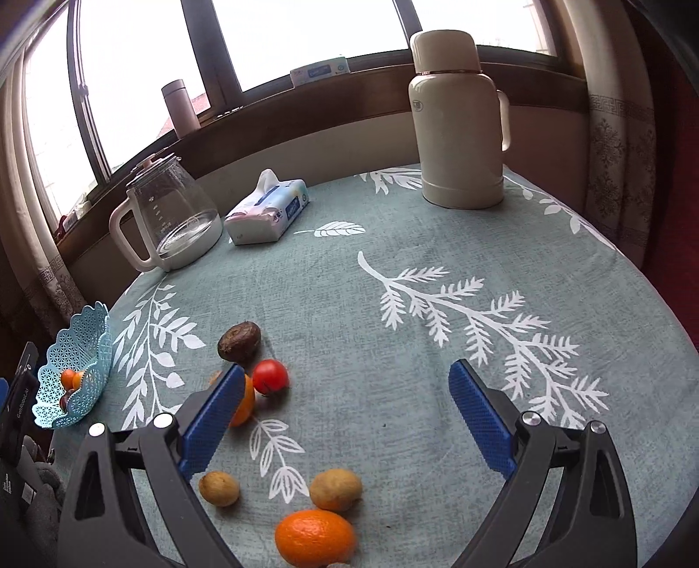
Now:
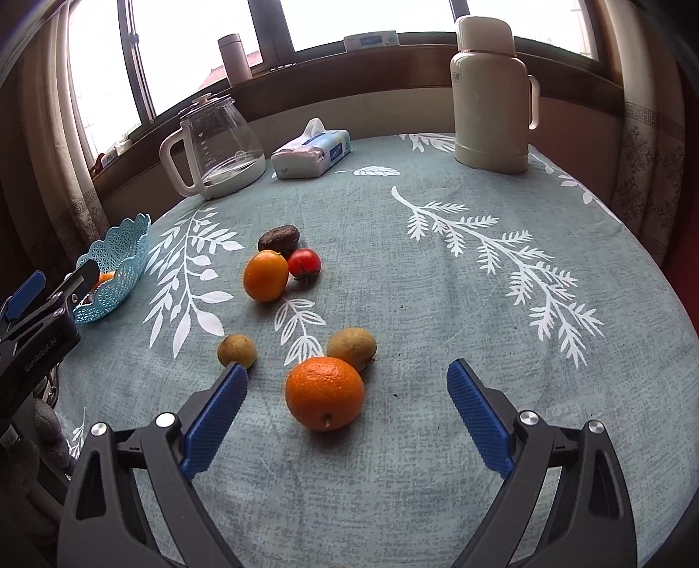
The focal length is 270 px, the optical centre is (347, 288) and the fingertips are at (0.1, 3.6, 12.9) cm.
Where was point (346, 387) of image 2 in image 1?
[336, 545]
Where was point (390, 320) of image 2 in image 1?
[374, 445]
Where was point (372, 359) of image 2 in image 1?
[359, 498]
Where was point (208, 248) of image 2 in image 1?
[170, 343]
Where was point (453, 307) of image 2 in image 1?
[443, 420]
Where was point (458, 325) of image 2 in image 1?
[449, 440]
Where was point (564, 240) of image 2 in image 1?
[559, 293]
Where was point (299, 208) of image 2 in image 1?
[258, 290]
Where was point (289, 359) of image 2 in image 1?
[273, 492]
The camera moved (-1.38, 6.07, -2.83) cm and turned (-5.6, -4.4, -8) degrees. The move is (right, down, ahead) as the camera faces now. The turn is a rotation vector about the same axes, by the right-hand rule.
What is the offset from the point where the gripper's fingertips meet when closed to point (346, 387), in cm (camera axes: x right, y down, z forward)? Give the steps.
Same point in image 1: (336, 545)
Lens distortion: too large to triangulate
Depth by eye: about 11.9 cm
Right of the camera: about 0.0 cm
Down from the camera: about 4.6 cm
Offset = (right, down, depth) - fingertips = (0.0, 4.6, 11.9) - (0.1, 3.6, 12.9) = (-0.1, 1.0, -1.0) cm
Between the fingers? yes
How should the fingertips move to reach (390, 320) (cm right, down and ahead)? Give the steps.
Same point in image 1: (374, 445)
Lens distortion: too large to triangulate
Depth by eye: about 17.8 cm
Right of the camera = (x - centre x) * depth / focal length = (390 - 347) * 17.8 / 270 = 2.8 cm
Down from the camera = (y - centre y) * depth / focal length = (320 - 288) * 17.8 / 270 = 2.1 cm
Offset = (right, down, depth) - fingertips = (2.8, 2.1, 17.8) - (0.1, 3.6, 12.9) = (2.7, -1.5, 4.9) cm
Between the fingers? no
